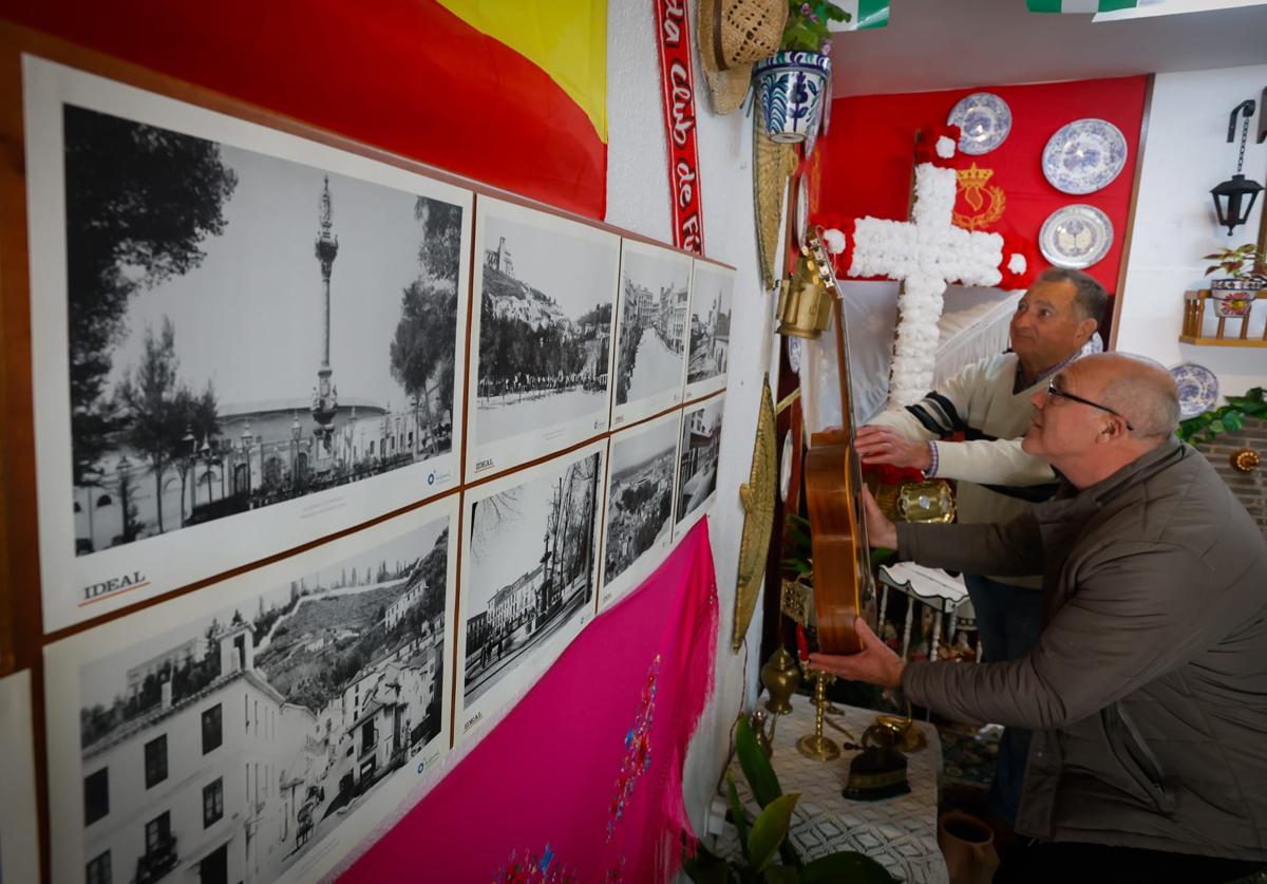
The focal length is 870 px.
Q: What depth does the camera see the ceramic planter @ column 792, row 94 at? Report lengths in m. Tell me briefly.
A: Maybe 1.585 m.
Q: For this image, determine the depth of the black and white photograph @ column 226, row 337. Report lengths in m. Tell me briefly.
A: Maybe 0.644 m.
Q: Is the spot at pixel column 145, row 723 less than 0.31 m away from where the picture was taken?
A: No.
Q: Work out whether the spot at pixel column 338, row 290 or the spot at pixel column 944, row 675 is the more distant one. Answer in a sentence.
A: The spot at pixel column 944, row 675 lies farther out.
